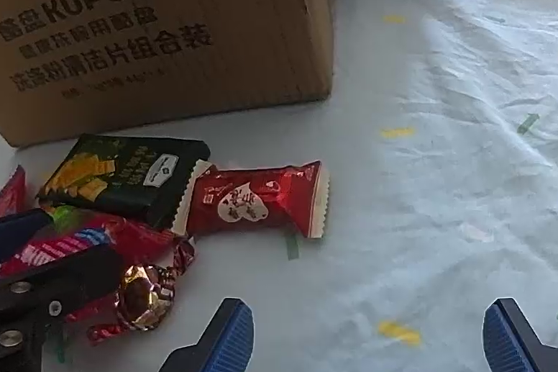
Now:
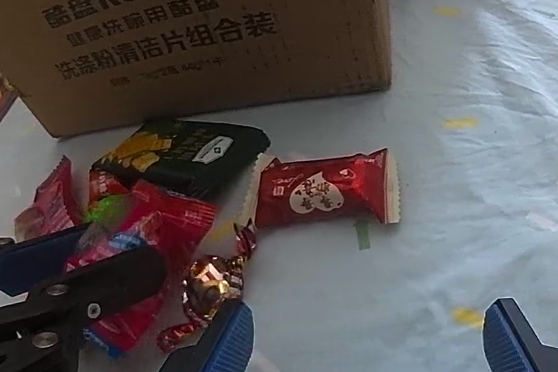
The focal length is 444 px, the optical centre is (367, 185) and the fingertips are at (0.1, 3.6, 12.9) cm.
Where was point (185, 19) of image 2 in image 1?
[126, 31]
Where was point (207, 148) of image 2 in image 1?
[155, 169]
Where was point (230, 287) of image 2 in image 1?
[159, 297]
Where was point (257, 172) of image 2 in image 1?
[193, 179]
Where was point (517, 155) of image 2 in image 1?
[453, 165]
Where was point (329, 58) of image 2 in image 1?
[267, 69]
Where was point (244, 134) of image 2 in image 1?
[188, 149]
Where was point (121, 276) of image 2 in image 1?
[80, 275]
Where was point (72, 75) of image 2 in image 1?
[26, 87]
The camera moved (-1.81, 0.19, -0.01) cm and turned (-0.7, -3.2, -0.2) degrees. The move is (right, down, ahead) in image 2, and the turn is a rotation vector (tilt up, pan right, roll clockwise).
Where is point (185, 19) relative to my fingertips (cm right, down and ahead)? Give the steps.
In image 1: (126, 31)
Lens distortion: too large to triangulate
Estimated depth ~ 17.9 cm
Right of the camera ~ -8.2 cm
Down from the camera ~ -7.5 cm
Offset = (right, down, depth) - fingertips = (-8.2, -7.5, 17.9) - (0.1, 3.6, 12.9) = (-8.3, -11.1, 5.0) cm
Would closing now pinch that exact spot? no
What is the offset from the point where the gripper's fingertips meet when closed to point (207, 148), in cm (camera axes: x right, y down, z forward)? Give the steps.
In image 1: (155, 169)
Lens distortion: too large to triangulate
Estimated depth ~ 19.1 cm
Right of the camera ~ -7.2 cm
Down from the camera ~ -1.7 cm
Offset = (right, down, depth) - fingertips = (-7.2, -1.7, 19.1) - (0.1, 3.6, 12.9) = (-7.3, -5.3, 6.2) cm
Would closing now pinch that exact spot? no
